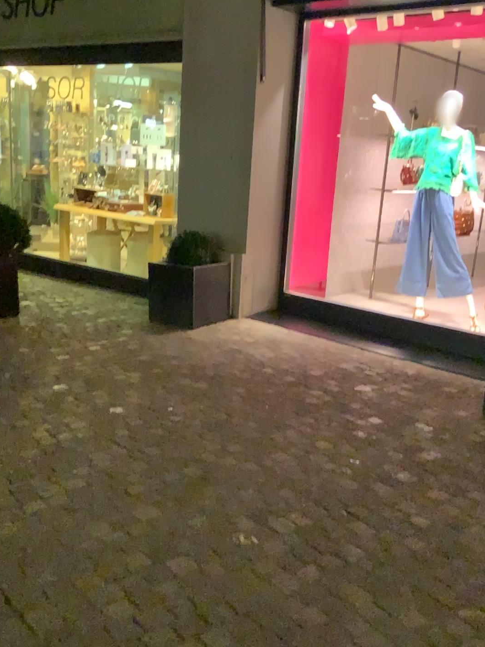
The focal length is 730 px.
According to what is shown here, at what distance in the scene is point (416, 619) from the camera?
7.41 ft

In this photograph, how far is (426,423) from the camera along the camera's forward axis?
3.98 m

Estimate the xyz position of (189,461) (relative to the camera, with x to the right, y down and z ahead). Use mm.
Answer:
(-248, 653, 3405)

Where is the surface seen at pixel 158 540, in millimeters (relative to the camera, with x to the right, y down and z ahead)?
(-313, 813, 2689)

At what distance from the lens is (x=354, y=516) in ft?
9.58

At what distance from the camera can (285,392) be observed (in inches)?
172

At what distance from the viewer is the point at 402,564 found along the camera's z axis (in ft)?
8.44

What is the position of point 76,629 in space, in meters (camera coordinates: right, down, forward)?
(-0.50, 0.92, 2.16)

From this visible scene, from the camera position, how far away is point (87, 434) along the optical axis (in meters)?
3.67

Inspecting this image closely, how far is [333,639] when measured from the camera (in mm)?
2149

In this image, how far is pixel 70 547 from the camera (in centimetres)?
261

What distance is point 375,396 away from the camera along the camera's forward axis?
4.40 meters
